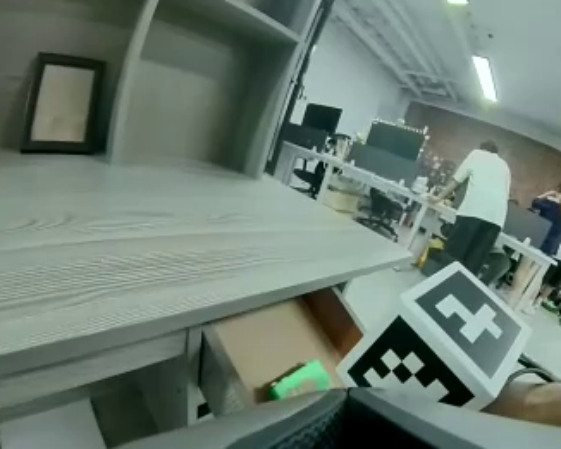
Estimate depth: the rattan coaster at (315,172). rattan coaster not found
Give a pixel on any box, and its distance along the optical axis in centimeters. (296,382), 24 centimeters
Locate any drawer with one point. (274,344)
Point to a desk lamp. no desk lamp visible
